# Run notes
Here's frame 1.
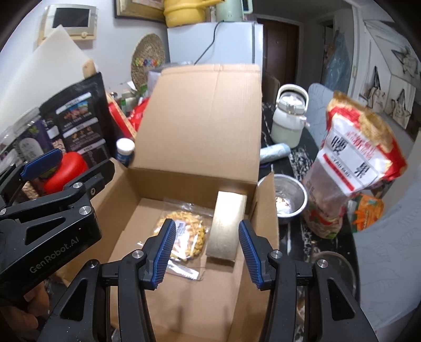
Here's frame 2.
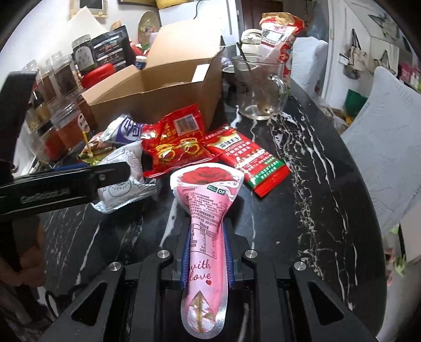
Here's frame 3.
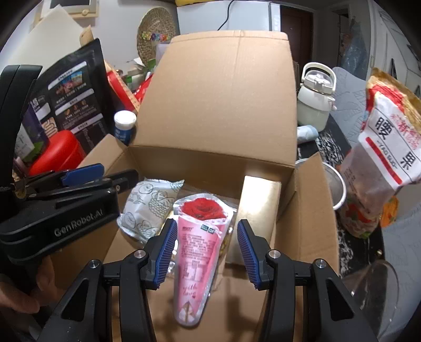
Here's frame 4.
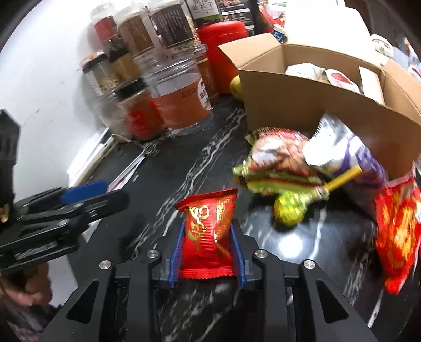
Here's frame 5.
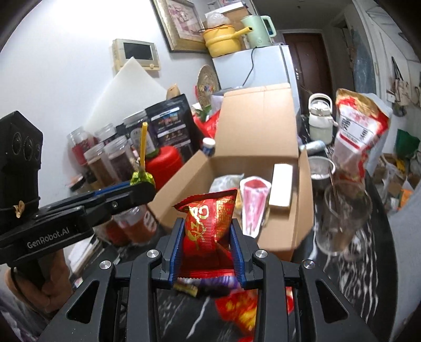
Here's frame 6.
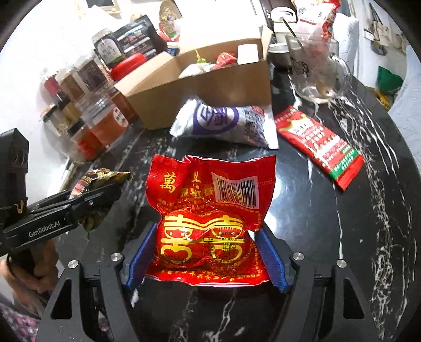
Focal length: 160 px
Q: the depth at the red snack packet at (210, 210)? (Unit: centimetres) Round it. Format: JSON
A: {"estimate_cm": 10}
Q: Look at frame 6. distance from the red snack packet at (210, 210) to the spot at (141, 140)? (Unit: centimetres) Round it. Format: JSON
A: {"estimate_cm": 25}
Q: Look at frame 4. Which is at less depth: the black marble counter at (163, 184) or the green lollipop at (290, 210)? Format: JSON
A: {"estimate": "green lollipop"}
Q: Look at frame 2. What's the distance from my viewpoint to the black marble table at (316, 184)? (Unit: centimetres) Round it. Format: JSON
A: {"estimate_cm": 17}
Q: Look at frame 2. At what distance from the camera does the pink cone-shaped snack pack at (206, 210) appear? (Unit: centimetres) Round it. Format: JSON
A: {"estimate_cm": 12}
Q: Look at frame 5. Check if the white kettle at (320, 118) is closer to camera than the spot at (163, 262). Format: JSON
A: {"estimate": false}
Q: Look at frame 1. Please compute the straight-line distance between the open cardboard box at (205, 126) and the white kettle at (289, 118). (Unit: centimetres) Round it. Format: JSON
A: {"estimate_cm": 27}
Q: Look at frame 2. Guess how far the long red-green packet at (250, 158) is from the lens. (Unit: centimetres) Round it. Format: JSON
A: {"estimate_cm": 19}
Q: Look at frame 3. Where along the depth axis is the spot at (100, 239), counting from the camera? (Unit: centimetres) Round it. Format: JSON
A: {"estimate_cm": 18}
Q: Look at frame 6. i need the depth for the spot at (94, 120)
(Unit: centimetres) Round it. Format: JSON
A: {"estimate_cm": 26}
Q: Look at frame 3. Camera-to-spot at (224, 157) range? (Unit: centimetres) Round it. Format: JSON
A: {"estimate_cm": 19}
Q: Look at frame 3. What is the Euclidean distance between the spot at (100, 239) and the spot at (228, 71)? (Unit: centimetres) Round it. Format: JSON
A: {"estimate_cm": 30}
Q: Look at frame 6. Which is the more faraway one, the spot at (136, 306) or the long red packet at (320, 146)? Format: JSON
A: {"estimate": "long red packet at (320, 146)"}
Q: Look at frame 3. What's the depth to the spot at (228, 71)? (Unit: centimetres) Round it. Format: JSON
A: {"estimate_cm": 19}
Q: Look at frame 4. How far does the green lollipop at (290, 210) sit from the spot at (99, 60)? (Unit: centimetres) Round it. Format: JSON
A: {"estimate_cm": 37}
